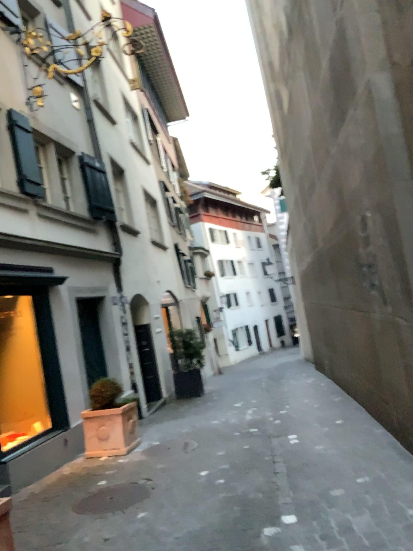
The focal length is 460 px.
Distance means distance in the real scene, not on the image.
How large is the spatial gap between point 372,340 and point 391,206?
6.04 feet

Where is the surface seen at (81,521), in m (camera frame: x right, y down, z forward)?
(-0.97, 1.96, 3.61)

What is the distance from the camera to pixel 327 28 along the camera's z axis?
4.24 meters

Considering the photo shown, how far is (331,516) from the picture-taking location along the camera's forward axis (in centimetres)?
298

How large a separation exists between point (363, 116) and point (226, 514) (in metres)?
3.04

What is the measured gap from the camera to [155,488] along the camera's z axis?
4.11m

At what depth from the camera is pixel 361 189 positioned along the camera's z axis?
3.81 m

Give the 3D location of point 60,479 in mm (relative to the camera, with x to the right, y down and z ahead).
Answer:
(-1536, 2223, 4879)

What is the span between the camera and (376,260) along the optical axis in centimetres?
379

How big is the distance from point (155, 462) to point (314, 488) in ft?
6.66

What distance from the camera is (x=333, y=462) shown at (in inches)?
157

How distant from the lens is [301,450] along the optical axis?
453cm

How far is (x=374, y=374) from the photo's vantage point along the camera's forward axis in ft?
15.0

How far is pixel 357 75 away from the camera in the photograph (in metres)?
3.39

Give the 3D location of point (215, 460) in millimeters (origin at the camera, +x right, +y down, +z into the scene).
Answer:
(97, 1920, 4641)
